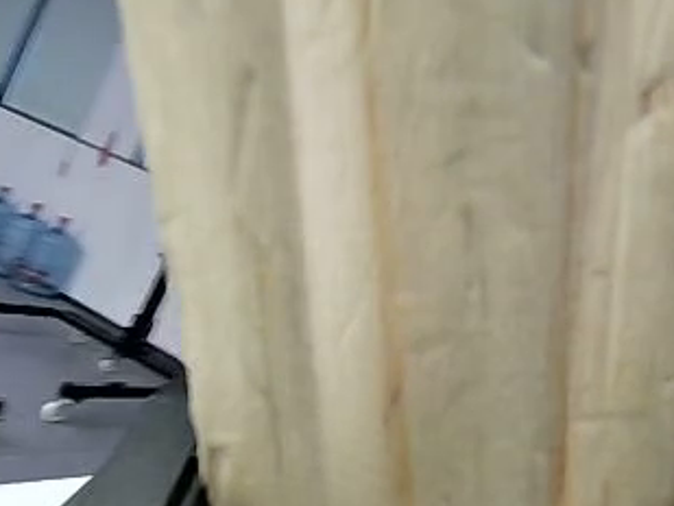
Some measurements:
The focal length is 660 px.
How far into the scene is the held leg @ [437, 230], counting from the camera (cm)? About 5.4 centimetres
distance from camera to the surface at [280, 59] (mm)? About 54 millimetres
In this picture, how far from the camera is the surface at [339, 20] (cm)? About 5.2 centimetres
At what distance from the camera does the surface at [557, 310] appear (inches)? About 2.1 inches
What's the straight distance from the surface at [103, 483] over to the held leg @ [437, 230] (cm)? About 4.3 centimetres
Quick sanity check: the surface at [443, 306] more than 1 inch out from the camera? Yes
